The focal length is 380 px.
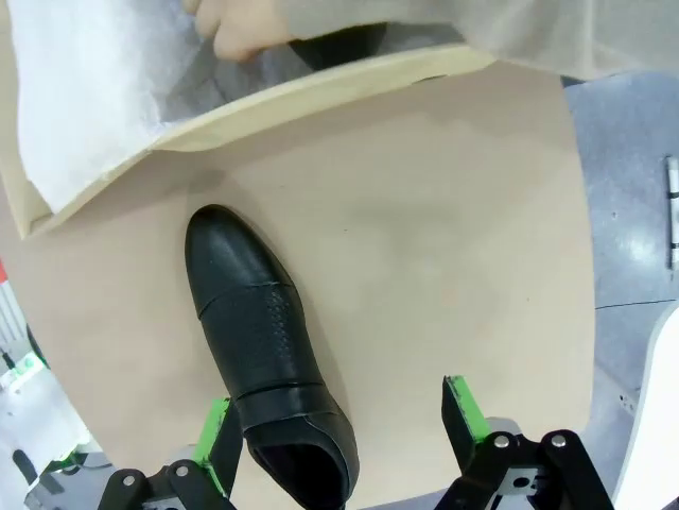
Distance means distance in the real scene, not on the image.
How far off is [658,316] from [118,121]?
1925mm

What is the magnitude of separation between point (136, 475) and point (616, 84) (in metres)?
1.623

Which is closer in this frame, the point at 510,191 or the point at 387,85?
the point at 387,85

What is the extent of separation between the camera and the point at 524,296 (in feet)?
1.072

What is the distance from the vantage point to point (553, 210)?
0.305 metres

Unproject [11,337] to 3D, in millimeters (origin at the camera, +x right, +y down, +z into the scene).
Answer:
(-579, 132, 494)

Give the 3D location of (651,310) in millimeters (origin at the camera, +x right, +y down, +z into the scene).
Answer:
(1363, 210, 1280)

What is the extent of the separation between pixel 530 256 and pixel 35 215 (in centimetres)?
45.7

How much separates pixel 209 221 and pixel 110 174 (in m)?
0.089

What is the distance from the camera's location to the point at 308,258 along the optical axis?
316 millimetres

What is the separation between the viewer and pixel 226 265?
0.894 feet

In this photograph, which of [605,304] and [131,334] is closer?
[131,334]

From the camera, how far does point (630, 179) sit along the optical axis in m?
1.148

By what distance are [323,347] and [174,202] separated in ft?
0.592

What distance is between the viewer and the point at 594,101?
1078 mm

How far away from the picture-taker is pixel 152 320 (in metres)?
0.332

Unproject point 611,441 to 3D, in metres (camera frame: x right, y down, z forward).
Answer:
(1.382, 0.906, 1.458)

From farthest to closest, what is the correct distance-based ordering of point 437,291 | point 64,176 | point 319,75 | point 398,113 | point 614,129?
point 614,129 > point 437,291 > point 398,113 > point 64,176 > point 319,75

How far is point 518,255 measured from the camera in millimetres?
316

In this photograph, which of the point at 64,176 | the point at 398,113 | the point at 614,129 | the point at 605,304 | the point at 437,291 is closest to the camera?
the point at 64,176

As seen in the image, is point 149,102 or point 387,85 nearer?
point 149,102

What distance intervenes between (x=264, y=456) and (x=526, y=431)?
0.293 m

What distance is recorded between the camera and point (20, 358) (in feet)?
1.548
